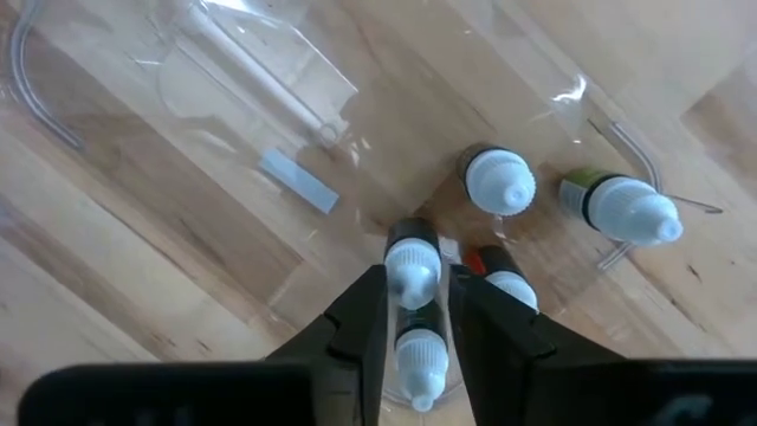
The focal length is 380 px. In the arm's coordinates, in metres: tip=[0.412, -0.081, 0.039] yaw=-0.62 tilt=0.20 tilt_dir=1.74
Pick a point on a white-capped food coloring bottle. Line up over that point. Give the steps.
White-capped food coloring bottle: pixel (412, 270)
Where the gripper would land: (421, 278)
Offset right in the picture ≈ -0.002 m
Offset up in the picture ≈ 0.005 m
Picture right, in the arm's axes = (cos(yaw), sin(yaw)) = (cos(-0.62), sin(-0.62)) = (0.814, -0.581)
Picture up, in the arm's axes = (-sin(yaw), cos(yaw)) = (0.581, 0.814)
Move = offset right × picture right + offset up × picture up = -0.002 × (0.814, -0.581) + 0.005 × (0.581, 0.814) = (0.001, 0.005) m
New position = tip + move = (0.412, -0.081) + (0.001, 0.005) = (0.413, -0.076) m
Distance to move = √(0.001² + 0.005²) = 0.005 m
Lined up before the move (within 0.02 m)? 0.005 < 0.02, so yes
